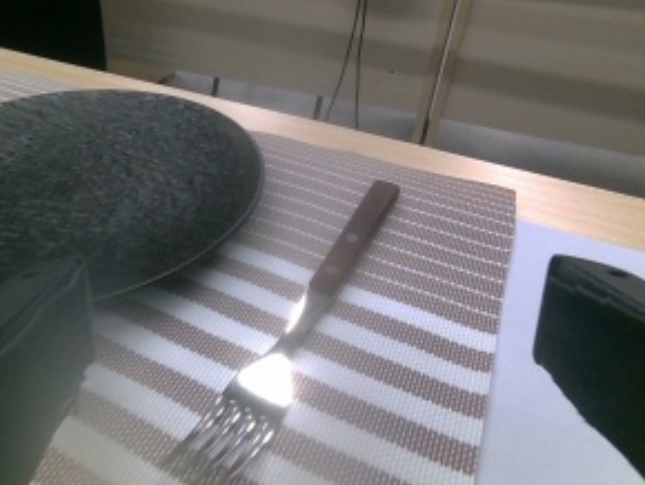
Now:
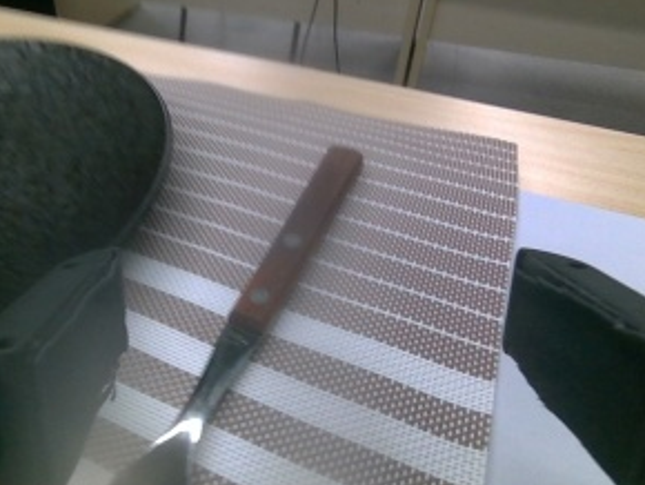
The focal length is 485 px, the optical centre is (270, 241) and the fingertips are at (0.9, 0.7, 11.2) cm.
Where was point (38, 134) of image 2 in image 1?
[158, 160]
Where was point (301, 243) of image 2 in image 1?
[358, 240]
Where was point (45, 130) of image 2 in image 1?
[163, 157]
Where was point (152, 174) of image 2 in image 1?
[253, 187]
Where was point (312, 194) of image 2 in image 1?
[362, 210]
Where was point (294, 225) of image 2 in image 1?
[353, 228]
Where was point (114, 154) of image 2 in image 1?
[219, 175]
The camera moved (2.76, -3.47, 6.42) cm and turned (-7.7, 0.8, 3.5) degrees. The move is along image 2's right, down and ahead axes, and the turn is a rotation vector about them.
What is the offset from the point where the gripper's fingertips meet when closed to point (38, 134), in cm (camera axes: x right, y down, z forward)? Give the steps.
In image 1: (158, 160)
Lens distortion: small
With the camera's turn undone = (158, 160) rotated by (7.7, -0.8, -3.5) degrees = (140, 98)
Disparity in x = 140 - 38 = 102 px
Pixels from centre = 140 - 270 = -130 px
Depth = (focal length * move right - pixels from centre * move ahead) / disparity = (485 * 2.76 - (-130) * 6.42) / 102 = (1338.6 - (-834.6)) / 102 = 2173.2 / 102 = 21.3 cm
Right of the camera = (x - centre x) * depth / focal length = (38 - 270) * 21.3 / 485 = -10.2 cm
Down from the camera = (y - centre y) * depth / focal length = (134 - 241) * 21.3 / 485 = -4.7 cm
Offset = (right, down, depth) - fingertips = (-10.2, -4.7, 21.3) - (0.9, 0.7, 11.2) = (-11.1, -5.4, 10.1) cm
Would the fingertips close on that exact spot? no
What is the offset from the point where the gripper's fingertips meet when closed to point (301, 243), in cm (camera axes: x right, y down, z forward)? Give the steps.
In image 1: (358, 240)
Lens distortion: small
With the camera's turn undone = (358, 240) rotated by (7.7, -0.8, -3.5) degrees = (350, 169)
Disparity in y = 169 - 243 = -74 px
Pixels from centre = 169 - 241 = -72 px
Depth = (focal length * move down - pixels from centre * move ahead) / disparity = (485 * (-3.47) - (-72) * 6.42) / (-74) = (-1682.95 - (-462.24)) / (-74) = -1220.71 / (-74) = 16.5 cm
Right of the camera = (x - centre x) * depth / focal length = (301 - 270) * 16.5 / 485 = 1.1 cm
Down from the camera = (y - centre y) * depth / focal length = (243 - 241) * 16.5 / 485 = 0.1 cm
Offset = (right, down, depth) - fingertips = (1.1, 0.1, 16.5) - (0.9, 0.7, 11.2) = (0.2, -0.6, 5.3) cm
Would the fingertips close on that exact spot? no
